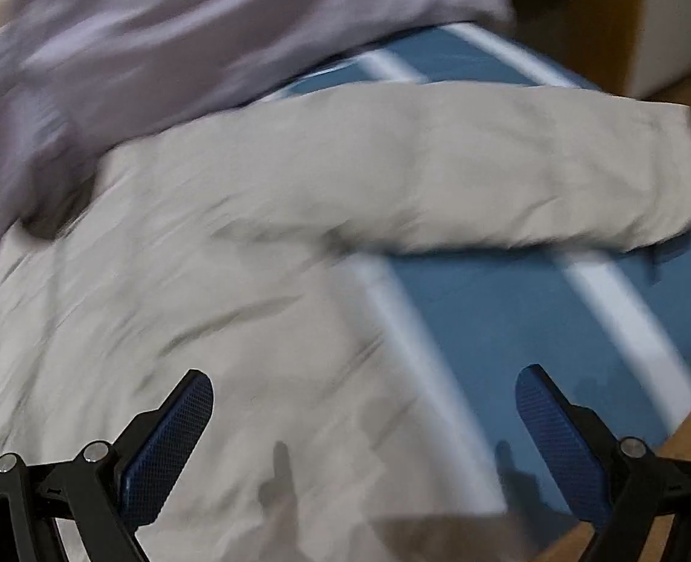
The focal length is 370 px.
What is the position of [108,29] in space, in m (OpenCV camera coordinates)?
(-0.257, -0.262, 0.269)

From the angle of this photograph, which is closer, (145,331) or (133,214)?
(145,331)

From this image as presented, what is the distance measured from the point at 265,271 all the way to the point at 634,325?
0.661 ft

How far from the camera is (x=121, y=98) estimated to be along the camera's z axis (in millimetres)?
331

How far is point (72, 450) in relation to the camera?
0.523 feet

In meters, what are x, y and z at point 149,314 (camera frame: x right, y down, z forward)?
(-0.118, 0.021, 0.203)

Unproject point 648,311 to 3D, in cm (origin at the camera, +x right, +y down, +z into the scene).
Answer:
(16.4, 1.9, 15.4)

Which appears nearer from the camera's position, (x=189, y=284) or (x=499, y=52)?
(x=189, y=284)

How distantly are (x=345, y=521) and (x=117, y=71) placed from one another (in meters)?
0.445

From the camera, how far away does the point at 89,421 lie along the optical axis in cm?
16.5

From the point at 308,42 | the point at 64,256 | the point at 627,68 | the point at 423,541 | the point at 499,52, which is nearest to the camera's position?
the point at 423,541

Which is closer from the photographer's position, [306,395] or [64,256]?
[306,395]

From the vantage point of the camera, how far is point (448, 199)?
0.648 ft

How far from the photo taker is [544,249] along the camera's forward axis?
0.193 m

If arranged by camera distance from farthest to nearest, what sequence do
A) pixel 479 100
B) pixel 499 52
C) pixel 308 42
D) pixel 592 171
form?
pixel 308 42 > pixel 499 52 > pixel 479 100 > pixel 592 171

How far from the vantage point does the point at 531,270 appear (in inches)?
7.45

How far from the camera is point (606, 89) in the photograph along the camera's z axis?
3.588 ft

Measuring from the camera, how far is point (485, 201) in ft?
0.629

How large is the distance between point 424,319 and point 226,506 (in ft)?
0.444

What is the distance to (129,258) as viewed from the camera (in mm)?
247

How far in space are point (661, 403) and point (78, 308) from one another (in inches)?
14.61

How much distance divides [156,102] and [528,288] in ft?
1.346

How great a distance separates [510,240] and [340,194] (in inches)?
3.88
